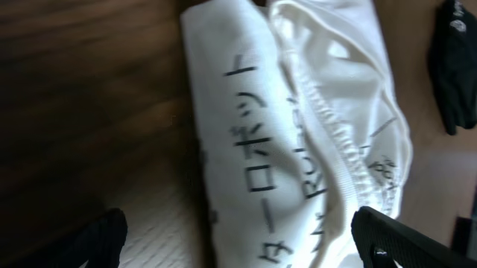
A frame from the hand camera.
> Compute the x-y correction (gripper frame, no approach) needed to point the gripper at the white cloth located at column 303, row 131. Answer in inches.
right 1.2 inches; up 1.0 inches
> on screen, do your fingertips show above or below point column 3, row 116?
below
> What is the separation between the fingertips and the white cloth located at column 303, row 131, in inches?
1.9 inches
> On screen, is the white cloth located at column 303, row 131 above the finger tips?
yes
